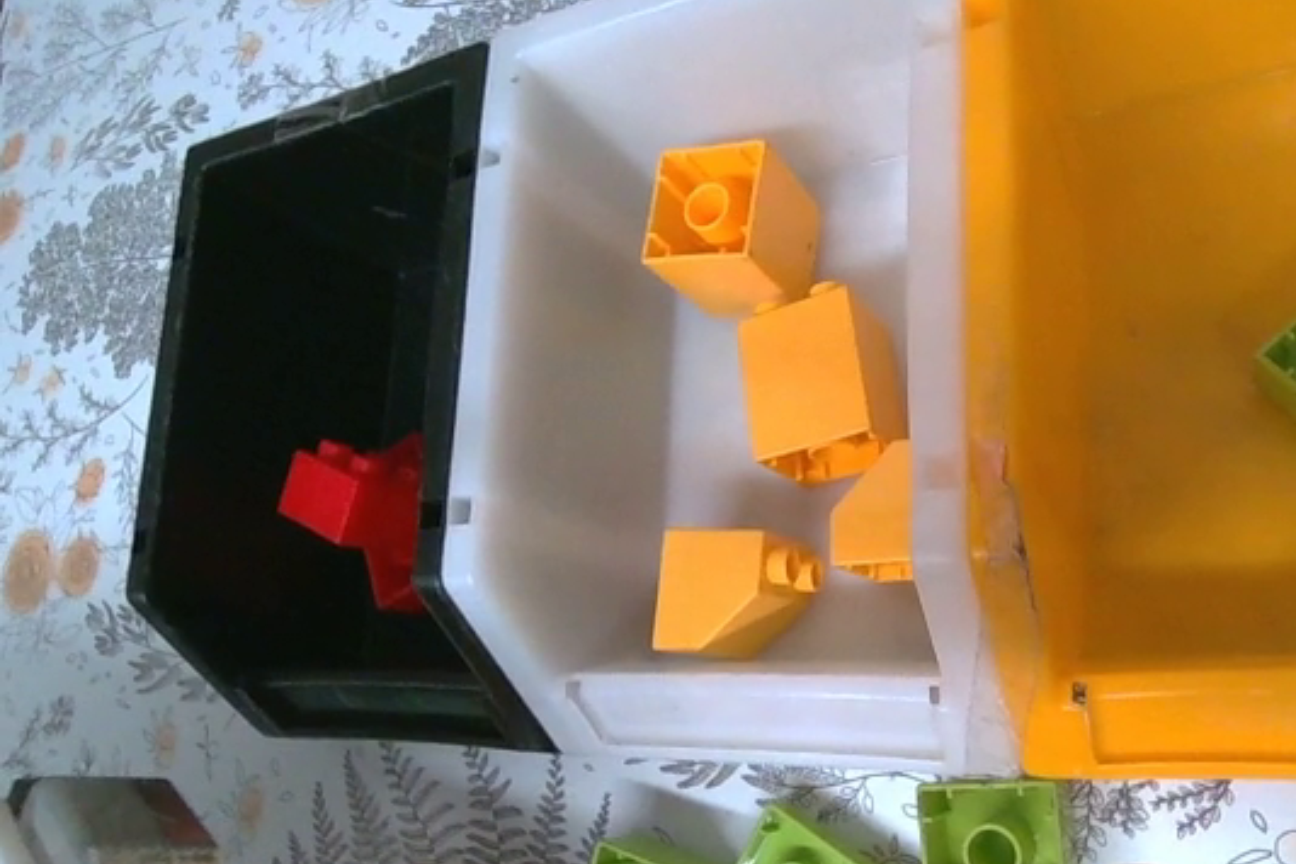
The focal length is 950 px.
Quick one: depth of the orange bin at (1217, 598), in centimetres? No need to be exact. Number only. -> 21
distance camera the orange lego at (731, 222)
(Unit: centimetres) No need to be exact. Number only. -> 24
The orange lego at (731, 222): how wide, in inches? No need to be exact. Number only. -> 2
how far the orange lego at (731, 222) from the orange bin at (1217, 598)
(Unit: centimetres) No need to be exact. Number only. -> 15
